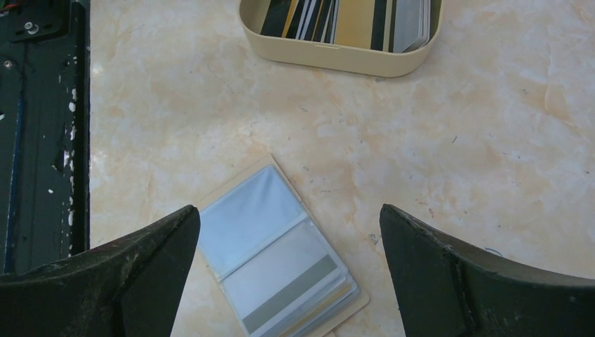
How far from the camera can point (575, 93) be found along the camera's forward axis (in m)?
0.28

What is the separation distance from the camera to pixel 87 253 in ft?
0.28

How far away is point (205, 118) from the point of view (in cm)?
31.3

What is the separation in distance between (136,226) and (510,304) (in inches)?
12.00

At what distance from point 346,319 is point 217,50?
0.30 meters

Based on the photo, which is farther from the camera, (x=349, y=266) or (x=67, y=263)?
(x=349, y=266)

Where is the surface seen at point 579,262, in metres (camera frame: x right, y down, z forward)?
(0.227, 0.074, 0.242)

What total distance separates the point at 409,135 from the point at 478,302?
9.13 inches

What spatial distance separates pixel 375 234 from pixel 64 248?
0.30m

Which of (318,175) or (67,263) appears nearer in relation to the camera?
(67,263)

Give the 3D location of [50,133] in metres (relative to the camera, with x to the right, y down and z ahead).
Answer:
(-0.268, -0.041, 0.326)

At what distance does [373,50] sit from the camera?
10.38 inches

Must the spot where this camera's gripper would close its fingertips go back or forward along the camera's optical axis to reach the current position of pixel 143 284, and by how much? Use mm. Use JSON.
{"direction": "back", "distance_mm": 56}

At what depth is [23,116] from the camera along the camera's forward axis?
333mm

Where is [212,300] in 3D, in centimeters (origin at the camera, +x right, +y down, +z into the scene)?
(-7.4, 11.4, 26.5)

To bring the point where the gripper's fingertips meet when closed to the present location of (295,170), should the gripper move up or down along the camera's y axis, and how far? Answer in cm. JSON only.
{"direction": "up", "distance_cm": 2.1}

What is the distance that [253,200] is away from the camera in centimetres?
27.4

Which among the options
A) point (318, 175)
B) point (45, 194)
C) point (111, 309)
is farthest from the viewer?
point (45, 194)

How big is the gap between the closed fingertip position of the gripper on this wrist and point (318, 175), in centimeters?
13.8

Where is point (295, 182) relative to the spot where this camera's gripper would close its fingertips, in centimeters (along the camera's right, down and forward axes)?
(0.2, -1.0, 13.6)

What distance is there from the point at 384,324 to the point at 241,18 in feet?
1.00

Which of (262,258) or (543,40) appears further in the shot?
(543,40)

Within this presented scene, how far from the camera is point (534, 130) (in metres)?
0.27

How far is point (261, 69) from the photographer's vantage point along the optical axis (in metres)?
0.32

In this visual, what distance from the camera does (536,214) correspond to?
255 mm

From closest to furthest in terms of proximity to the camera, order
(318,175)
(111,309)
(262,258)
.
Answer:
(111,309), (262,258), (318,175)
